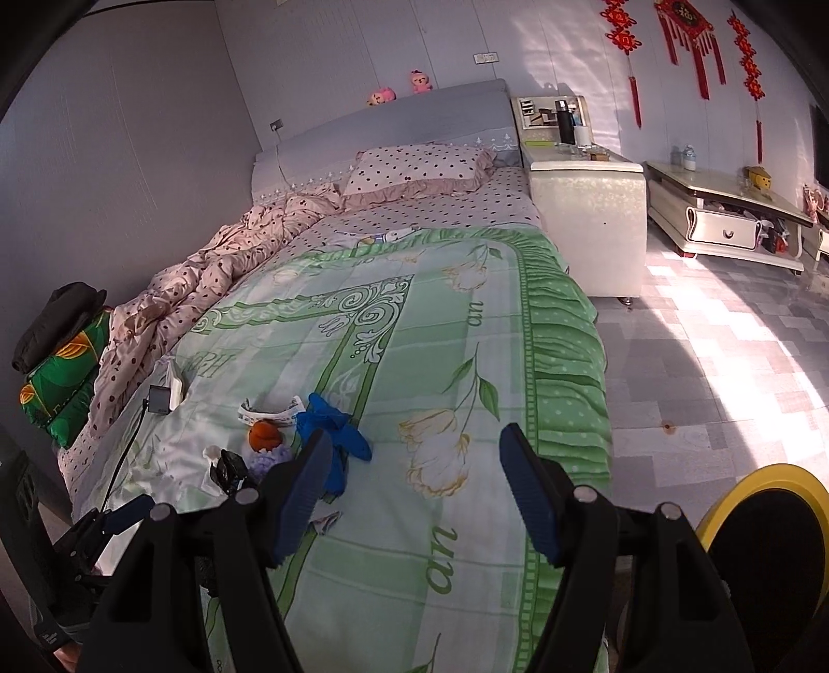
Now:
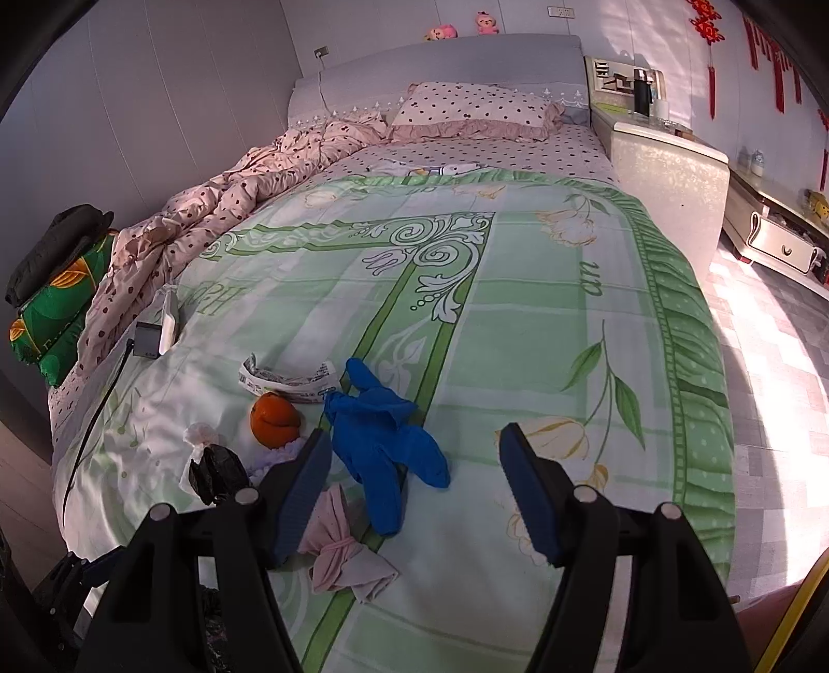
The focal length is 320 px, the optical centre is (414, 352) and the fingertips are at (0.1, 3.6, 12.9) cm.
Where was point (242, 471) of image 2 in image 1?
[245, 466]
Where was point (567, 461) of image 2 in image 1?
[441, 434]
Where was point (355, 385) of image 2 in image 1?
[314, 409]
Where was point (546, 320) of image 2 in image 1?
[438, 350]
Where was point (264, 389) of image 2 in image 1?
[256, 419]
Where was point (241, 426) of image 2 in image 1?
[243, 446]
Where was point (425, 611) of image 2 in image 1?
[358, 533]
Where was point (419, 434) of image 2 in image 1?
[353, 431]
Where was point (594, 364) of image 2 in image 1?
[466, 372]
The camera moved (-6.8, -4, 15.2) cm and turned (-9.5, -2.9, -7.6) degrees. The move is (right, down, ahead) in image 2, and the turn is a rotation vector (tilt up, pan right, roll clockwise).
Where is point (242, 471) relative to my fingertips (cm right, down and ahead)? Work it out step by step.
Same point in image 1: (245, 466)
Lens distortion: large, but it mostly cancels out here
Without the rotation = (245, 466) rotated by (9.5, 2.9, 7.6) degrees = (262, 387)
Disparity in y = 387 − 471 = -84 px
Pixels from centre = 387 − 352 = 35 px
Depth = (focal length × move down − pixels from centre × move ahead) ÷ disparity = (320 × (-4) − 35 × 15.2) ÷ (-84) = (-1280 − 532) ÷ (-84) = -1812 ÷ (-84) = 21.6 cm
Right of the camera ≈ -13.8 cm
Down from the camera ≈ 9.5 cm
Offset = (right, down, depth) − fingertips = (-13.8, 9.5, 21.6) − (0.1, 3.6, 12.9) = (-13.9, 5.9, 8.7) cm
Between the fingers? no
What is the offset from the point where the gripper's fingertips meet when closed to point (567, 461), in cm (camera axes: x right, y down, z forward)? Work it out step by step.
Same point in image 1: (441, 434)
Lens distortion: too large to triangulate
Depth by eye ≈ 19.9 cm
Right of the camera ≈ 10.9 cm
Down from the camera ≈ 7.7 cm
Offset = (right, down, depth) − fingertips = (10.9, 7.7, 19.9) − (0.1, 3.6, 12.9) = (10.8, 4.1, 7.0) cm
Between the fingers? no
